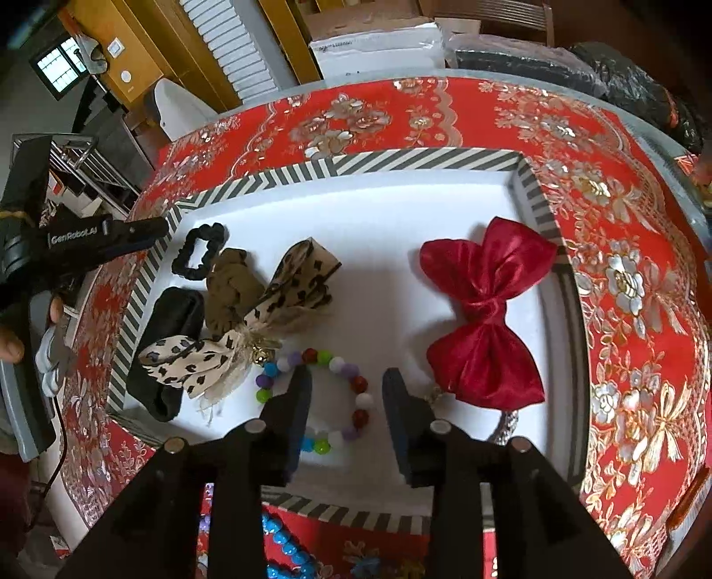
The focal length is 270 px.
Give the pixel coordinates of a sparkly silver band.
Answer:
(505, 428)

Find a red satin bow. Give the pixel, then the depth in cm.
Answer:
[485, 307], 12.5 cm

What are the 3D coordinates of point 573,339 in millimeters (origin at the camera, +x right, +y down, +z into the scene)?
(118, 18, 102)

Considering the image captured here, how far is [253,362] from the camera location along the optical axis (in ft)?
0.564

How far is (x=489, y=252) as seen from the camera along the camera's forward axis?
13.6 cm

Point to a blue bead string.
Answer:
(285,548)

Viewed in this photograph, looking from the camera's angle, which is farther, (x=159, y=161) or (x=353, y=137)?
(x=159, y=161)

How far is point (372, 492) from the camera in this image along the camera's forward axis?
123mm

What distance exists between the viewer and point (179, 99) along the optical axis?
65.4 centimetres

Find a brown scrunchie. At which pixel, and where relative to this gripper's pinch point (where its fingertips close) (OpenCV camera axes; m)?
(232,290), offset (-0.078, -0.046, 0.047)

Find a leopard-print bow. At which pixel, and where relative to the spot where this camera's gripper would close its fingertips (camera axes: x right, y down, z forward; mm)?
(249, 325), offset (-60, -23, 36)

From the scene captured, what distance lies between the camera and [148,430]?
16.3 cm

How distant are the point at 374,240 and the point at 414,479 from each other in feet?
0.507

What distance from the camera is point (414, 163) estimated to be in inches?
7.06

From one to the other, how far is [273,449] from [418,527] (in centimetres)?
7.7

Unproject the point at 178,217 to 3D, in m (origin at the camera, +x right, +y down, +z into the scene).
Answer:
(-0.178, -0.094, 0.245)

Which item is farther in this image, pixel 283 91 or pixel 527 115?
pixel 283 91

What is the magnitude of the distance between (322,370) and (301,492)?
75mm

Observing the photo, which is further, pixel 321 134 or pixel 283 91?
pixel 283 91

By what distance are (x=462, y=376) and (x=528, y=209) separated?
0.129 meters

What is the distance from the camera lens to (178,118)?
69.7 centimetres

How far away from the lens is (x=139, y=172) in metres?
1.696
